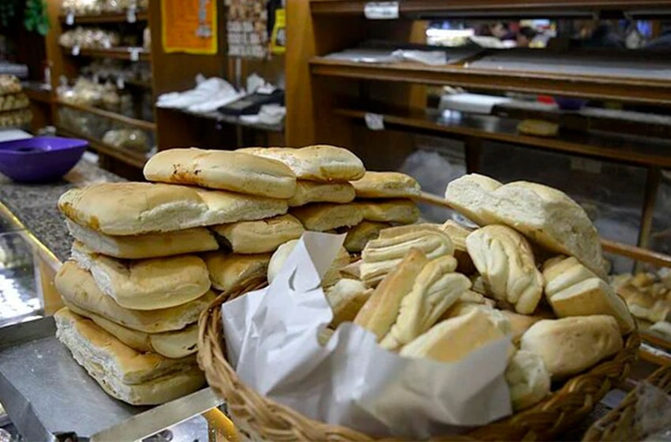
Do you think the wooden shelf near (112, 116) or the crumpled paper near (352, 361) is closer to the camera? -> The crumpled paper
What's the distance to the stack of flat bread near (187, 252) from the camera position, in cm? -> Around 124.3 centimeters
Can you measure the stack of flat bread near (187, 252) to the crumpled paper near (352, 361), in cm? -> Around 36.9 centimeters
